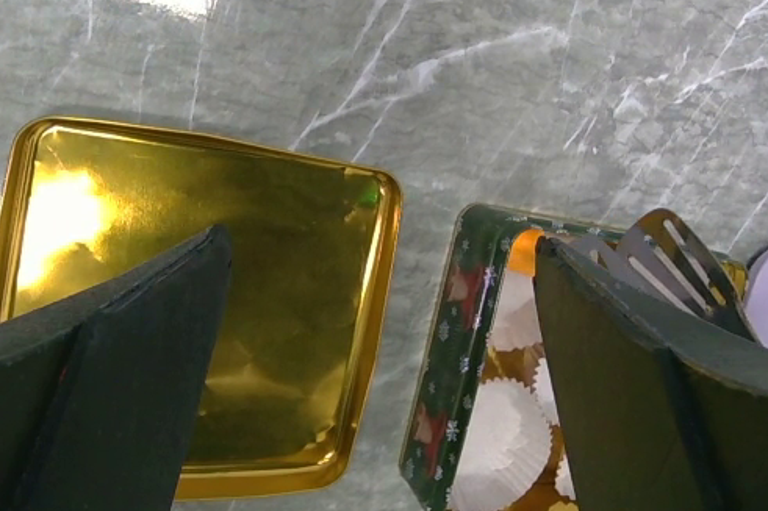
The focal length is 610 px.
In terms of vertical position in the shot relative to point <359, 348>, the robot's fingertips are further up.
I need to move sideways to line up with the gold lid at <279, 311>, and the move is 5.9 cm left.
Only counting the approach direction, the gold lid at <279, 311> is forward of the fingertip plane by 6.2 cm.
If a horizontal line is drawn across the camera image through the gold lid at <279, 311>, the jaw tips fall above it.
